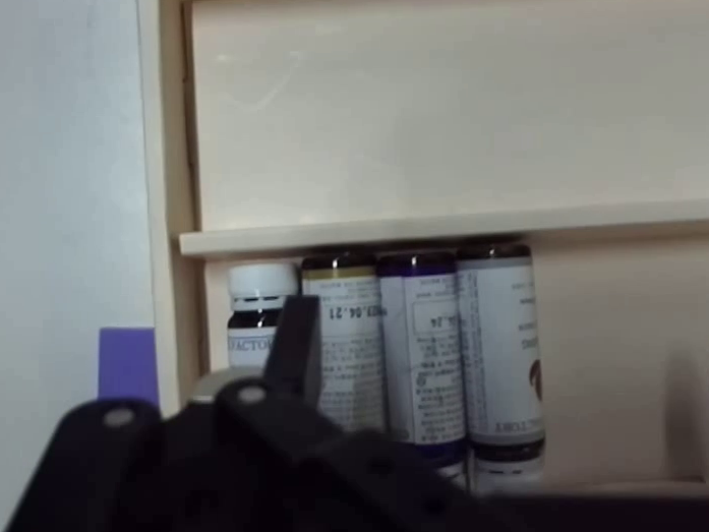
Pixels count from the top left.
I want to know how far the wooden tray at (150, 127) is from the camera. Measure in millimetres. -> 222 millimetres, roughly.
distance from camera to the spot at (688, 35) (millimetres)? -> The depth is 240 millimetres.
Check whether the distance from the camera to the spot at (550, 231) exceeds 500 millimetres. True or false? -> false
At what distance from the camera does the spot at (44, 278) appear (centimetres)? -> The spot at (44, 278) sits about 25.2 centimetres away.
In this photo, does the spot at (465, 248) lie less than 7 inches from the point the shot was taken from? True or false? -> false
